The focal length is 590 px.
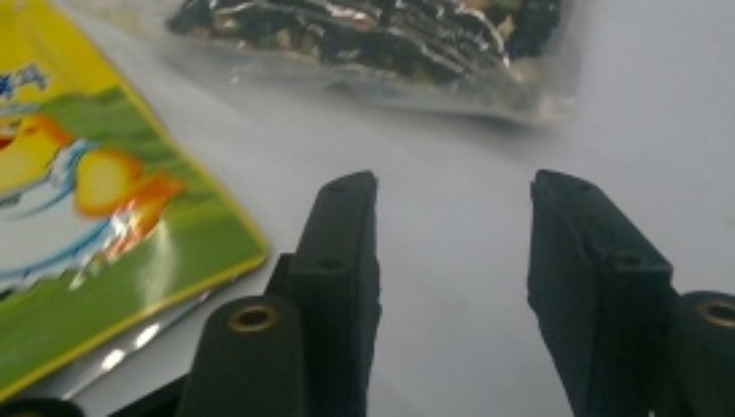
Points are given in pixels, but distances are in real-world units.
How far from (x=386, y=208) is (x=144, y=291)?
0.072 metres

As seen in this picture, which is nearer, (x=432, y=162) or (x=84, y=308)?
(x=84, y=308)

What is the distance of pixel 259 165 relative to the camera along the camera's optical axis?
199mm

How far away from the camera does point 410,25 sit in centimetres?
20.2

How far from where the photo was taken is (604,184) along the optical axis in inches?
7.10

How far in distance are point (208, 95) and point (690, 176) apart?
0.172 m

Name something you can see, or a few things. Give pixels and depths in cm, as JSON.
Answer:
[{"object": "yellow pouch", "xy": [9, 219], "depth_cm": 16.6}]

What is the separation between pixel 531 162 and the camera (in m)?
0.188

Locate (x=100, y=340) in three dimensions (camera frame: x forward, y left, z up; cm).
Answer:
(14.7, 6.4, -3.2)

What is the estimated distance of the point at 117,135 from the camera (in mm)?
194

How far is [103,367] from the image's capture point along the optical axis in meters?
0.158

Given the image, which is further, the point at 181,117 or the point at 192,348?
the point at 181,117

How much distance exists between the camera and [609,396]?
7.7 centimetres

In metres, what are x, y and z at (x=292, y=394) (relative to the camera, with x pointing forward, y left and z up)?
(0.059, 0.007, -0.018)

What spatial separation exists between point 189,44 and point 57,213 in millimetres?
105

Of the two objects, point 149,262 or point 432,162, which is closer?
point 149,262

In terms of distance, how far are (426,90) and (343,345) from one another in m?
0.131

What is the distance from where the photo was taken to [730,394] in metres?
0.055
